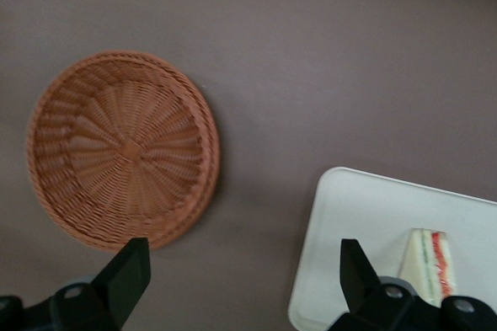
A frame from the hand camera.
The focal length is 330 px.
Identify whether the end effector should move up or down in the wrist image to point at the sandwich.

Head down to aim at the sandwich.

Compute the distance along the gripper's forward axis from the finger tips to the empty basket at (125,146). Roughly is fine.

35 centimeters.

How far ahead of your fingertips is the sandwich, counting only the way the gripper faces? Roughly is fine.

It's 27 centimeters.

How far left or right should I steer the arm to line up with the empty basket? Roughly is fine.

Close to 22 centimeters to the left.

Work out how far left or right the sandwich is from the claw. Roughly is fine.

24 centimeters to the right, more or less.

